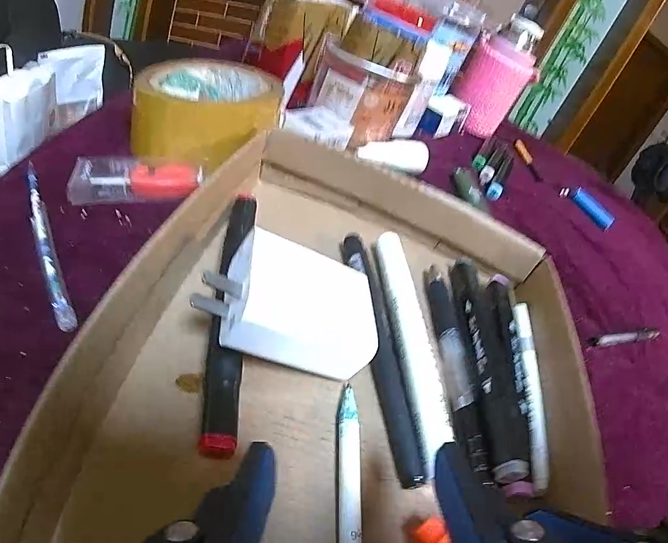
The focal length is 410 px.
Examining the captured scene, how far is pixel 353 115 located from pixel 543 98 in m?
1.283

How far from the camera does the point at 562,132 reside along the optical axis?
1219 millimetres

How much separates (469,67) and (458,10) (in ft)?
0.319

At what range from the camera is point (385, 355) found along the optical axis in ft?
0.586

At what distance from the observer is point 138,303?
0.477 feet

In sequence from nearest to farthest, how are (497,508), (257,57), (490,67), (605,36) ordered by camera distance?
1. (497,508)
2. (257,57)
3. (490,67)
4. (605,36)

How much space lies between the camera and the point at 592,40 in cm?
103.5

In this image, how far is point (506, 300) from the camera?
23.8 centimetres

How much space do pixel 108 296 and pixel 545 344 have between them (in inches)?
8.83

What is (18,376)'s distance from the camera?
126 millimetres

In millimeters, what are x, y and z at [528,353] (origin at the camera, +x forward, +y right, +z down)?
(213, 113, 44)

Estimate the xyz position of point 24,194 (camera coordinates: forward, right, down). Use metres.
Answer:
(0.195, -0.188, -0.057)

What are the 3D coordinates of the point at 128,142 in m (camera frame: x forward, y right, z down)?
(0.259, -0.148, -0.099)

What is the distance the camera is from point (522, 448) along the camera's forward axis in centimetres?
15.3

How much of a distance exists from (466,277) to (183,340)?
166 mm

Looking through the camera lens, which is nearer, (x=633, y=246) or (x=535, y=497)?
(x=535, y=497)

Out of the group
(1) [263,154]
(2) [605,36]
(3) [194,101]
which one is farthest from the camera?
(2) [605,36]

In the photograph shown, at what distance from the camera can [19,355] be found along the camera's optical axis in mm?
132

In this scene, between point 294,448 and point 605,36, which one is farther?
point 605,36

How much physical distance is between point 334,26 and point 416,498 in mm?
357

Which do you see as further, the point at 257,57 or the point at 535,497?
the point at 257,57

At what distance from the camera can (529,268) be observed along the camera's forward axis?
0.258 metres

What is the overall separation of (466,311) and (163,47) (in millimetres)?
1289
